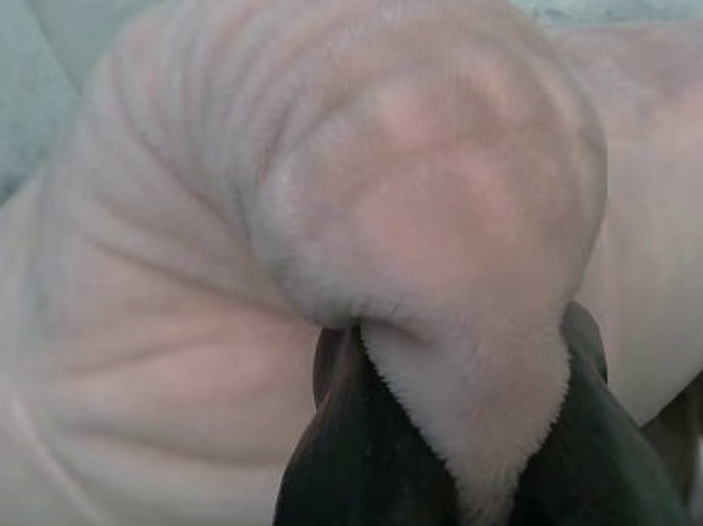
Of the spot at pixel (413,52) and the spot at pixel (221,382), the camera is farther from the spot at pixel (221,382).
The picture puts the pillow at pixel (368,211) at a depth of 6.0 cm.
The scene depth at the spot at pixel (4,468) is 15.2 cm.
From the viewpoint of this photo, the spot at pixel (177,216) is 11.8 cm away.
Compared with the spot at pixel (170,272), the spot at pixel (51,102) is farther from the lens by 66.9 cm.
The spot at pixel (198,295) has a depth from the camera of 12.3 cm.
